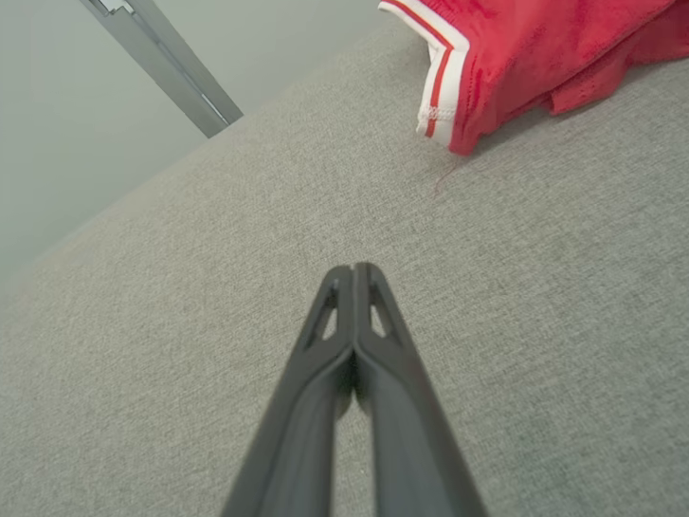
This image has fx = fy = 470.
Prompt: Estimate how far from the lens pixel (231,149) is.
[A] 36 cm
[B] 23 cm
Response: [A]

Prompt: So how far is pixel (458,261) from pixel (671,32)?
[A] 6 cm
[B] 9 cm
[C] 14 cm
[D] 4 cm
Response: [C]

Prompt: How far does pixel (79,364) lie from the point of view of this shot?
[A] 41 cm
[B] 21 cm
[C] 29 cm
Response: [C]

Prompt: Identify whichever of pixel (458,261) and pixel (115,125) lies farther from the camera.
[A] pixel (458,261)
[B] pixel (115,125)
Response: [B]

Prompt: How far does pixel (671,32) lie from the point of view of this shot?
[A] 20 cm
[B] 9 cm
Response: [A]

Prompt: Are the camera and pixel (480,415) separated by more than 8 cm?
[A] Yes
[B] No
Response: [A]

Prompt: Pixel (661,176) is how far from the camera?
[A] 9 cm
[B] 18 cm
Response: [B]

